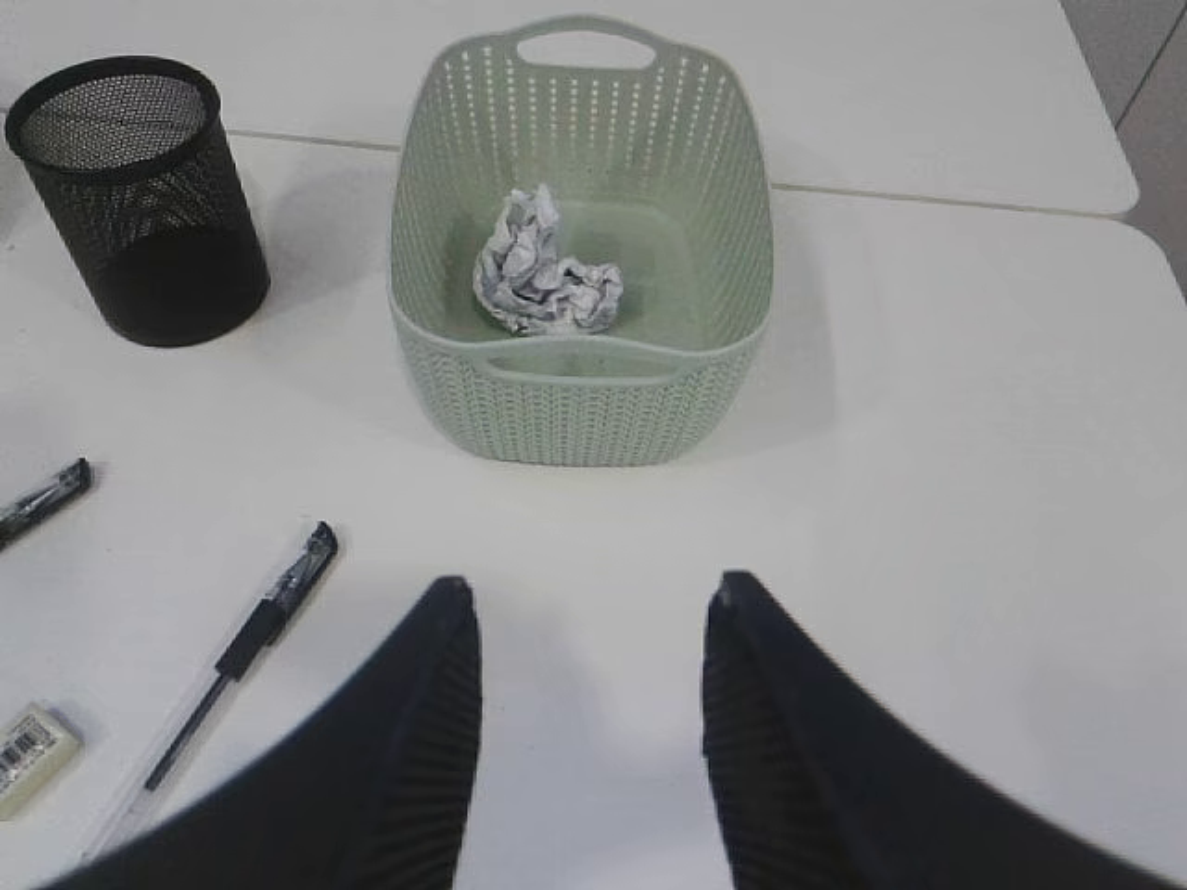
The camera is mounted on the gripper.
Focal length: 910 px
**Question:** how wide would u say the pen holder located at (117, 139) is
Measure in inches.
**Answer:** 3.1 in.

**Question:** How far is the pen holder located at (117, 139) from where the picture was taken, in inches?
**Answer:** 16.8 in.

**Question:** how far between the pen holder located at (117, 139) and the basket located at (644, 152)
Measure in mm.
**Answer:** 257 mm.

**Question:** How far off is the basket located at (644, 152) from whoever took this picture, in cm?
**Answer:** 49.0 cm.

